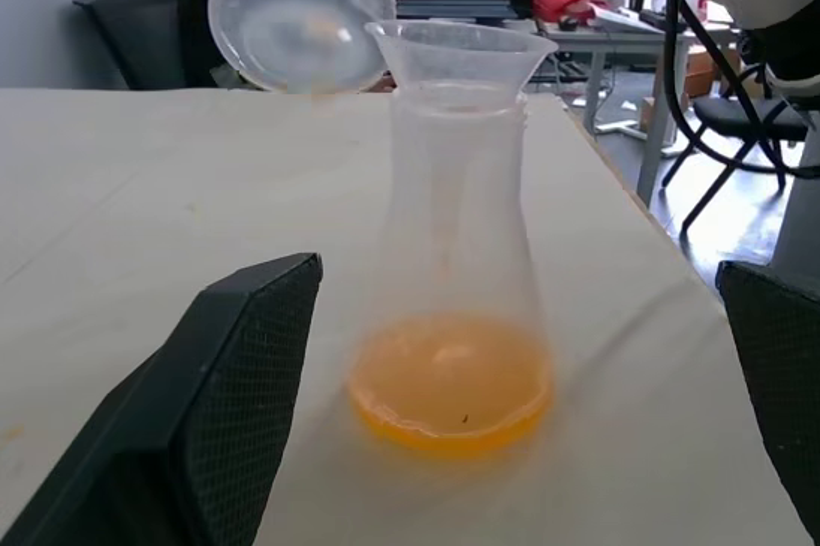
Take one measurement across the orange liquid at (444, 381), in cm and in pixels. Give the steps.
True size ≈ 8.4 cm
Endpoints: (352, 374), (550, 391)
Apparent size = √((550 - 352)² + (391 - 374)²) = 199 px
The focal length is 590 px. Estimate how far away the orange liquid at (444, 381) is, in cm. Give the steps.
Depth = focal length × true size / apparent size = 590 × 8.4 / 199 = 24.9 cm
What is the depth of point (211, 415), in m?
0.06
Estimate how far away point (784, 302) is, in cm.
8.1
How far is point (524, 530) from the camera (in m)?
0.19
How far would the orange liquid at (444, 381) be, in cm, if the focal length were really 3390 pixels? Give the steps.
Depth = focal length × true size / apparent size = 3390 × 8.4 / 199 = 143.1 cm
